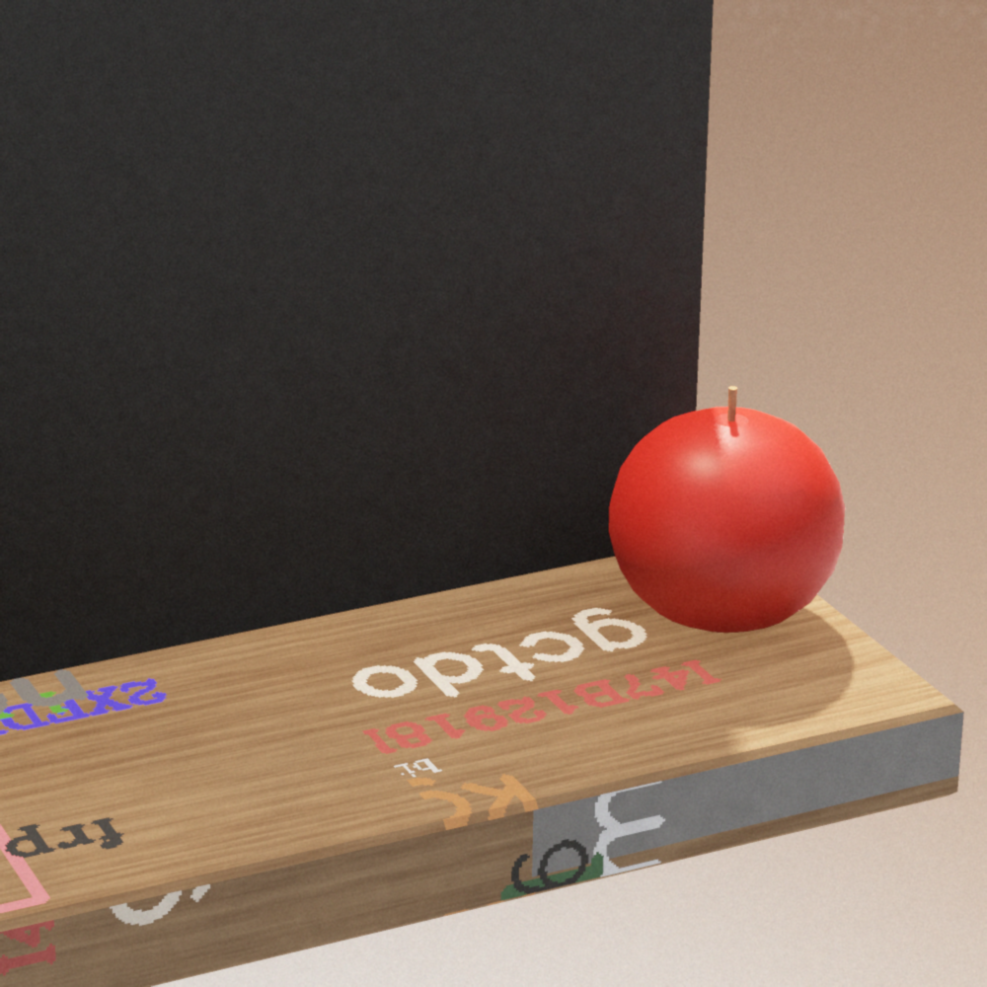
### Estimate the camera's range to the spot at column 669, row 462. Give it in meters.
Approximately 0.970 metres.

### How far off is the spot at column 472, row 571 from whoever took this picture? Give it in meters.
About 1.022 metres.

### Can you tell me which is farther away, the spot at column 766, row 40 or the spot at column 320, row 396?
The farther one is the spot at column 766, row 40.

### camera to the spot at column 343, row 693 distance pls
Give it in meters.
Depth: 0.959 metres.

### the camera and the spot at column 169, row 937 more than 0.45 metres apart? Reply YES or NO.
YES

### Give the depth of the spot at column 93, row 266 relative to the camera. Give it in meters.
About 0.926 metres.

